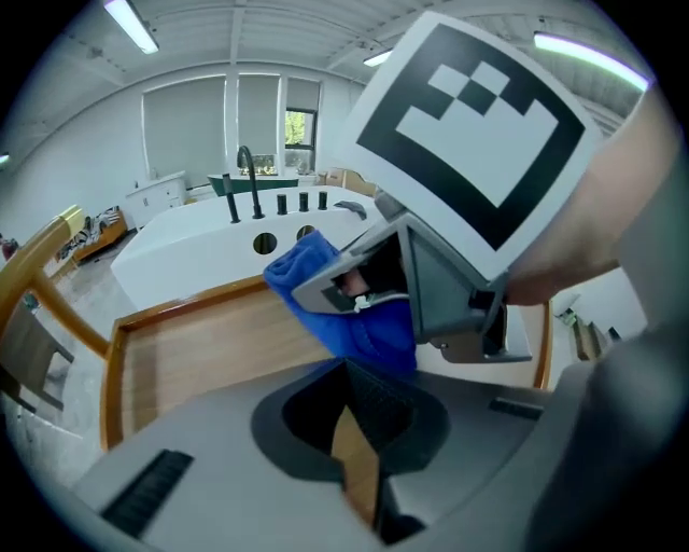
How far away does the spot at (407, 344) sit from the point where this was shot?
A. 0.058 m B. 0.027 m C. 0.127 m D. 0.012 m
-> C
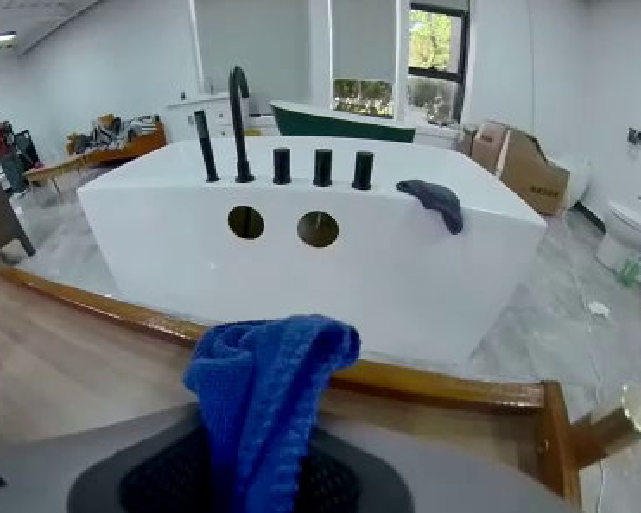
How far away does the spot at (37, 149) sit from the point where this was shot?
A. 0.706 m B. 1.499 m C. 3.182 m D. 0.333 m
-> C
